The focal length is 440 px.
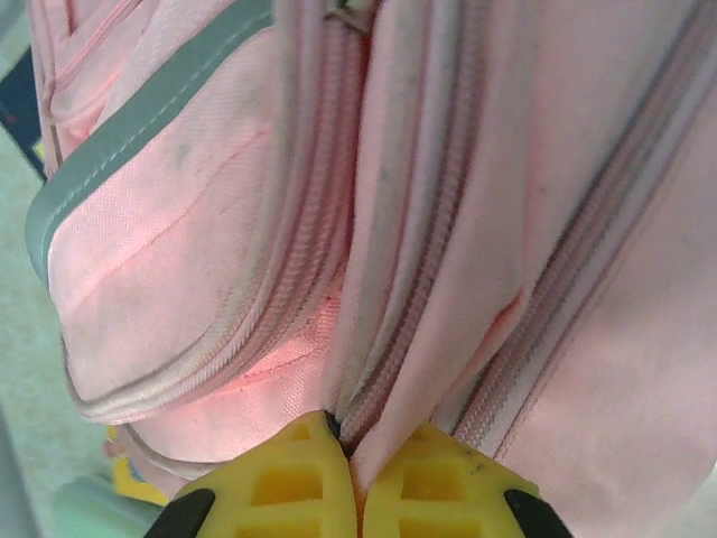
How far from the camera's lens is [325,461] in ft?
0.231

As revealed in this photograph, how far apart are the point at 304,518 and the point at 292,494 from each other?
1.5cm

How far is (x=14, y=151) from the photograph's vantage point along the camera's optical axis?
501mm

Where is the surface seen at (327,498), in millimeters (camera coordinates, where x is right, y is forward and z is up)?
(-4, 61, -31)

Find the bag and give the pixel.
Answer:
(504, 224)

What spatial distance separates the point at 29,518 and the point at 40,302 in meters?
0.385

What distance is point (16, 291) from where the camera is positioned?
55.0 cm

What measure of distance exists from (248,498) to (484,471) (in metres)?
0.035

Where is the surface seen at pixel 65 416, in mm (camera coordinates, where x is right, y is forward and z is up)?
(-361, 537, -176)

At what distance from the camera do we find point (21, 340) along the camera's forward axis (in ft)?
1.847

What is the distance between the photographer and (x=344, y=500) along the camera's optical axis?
0.060 m

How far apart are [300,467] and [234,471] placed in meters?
0.010

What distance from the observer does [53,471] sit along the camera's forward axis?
0.575 m

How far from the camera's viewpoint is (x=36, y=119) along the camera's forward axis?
415mm

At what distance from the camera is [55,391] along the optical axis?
54.1 centimetres
